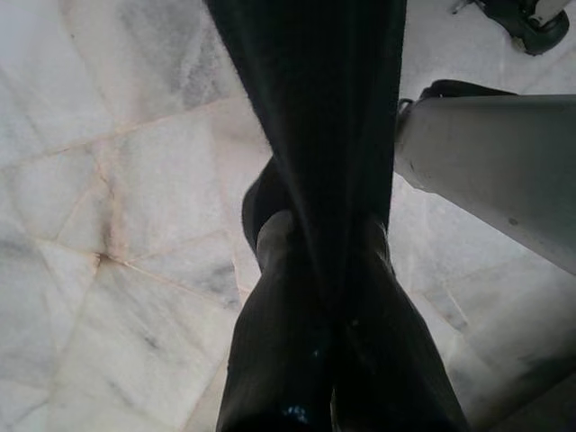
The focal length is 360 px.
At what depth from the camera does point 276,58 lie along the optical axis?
7.5 centimetres

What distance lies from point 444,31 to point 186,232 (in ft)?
1.820

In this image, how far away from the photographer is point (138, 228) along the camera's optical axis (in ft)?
2.248

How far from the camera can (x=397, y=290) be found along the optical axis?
0.217ft

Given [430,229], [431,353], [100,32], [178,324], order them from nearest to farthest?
1. [431,353]
2. [100,32]
3. [430,229]
4. [178,324]

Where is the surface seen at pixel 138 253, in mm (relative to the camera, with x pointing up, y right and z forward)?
(-66, -298, 705)

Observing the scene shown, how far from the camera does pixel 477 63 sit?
1.895 feet

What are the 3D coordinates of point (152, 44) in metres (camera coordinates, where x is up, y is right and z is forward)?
(0.283, -0.223, 0.578)

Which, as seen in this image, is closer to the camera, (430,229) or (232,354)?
(232,354)

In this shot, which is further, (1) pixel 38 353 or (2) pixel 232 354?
(1) pixel 38 353

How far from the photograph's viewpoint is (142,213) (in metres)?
0.675

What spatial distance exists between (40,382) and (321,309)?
1.040 m

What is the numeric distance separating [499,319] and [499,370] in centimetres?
14.5

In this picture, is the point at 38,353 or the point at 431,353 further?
the point at 38,353

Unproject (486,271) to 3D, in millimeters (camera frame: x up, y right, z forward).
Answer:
(-105, 397, 736)

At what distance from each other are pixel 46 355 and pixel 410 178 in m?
0.892

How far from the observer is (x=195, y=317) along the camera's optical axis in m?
0.749

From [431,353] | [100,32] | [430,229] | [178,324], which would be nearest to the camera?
[431,353]

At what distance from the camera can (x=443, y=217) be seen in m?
0.669

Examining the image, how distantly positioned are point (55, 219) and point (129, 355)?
335 mm

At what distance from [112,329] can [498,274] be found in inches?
32.29

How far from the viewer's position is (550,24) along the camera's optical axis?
0.542m

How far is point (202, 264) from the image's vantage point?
0.706 m
